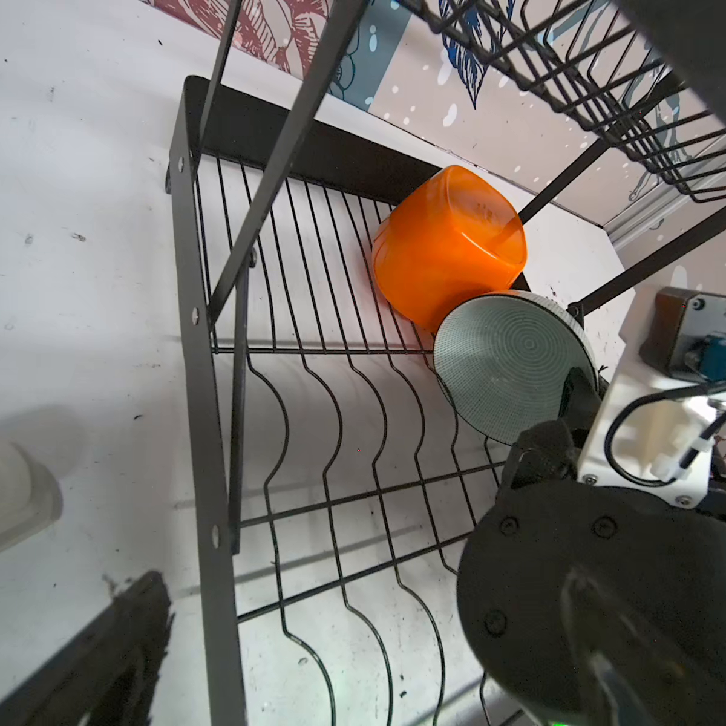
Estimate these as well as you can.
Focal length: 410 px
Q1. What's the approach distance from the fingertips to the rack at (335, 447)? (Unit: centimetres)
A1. 15.1 centimetres

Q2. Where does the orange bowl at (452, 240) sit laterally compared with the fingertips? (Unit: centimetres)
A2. right by 6.5 centimetres

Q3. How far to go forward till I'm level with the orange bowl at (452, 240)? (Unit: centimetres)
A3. 22.5 centimetres

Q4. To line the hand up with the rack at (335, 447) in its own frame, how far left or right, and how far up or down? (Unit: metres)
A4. left by 0.016 metres, down by 0.082 metres

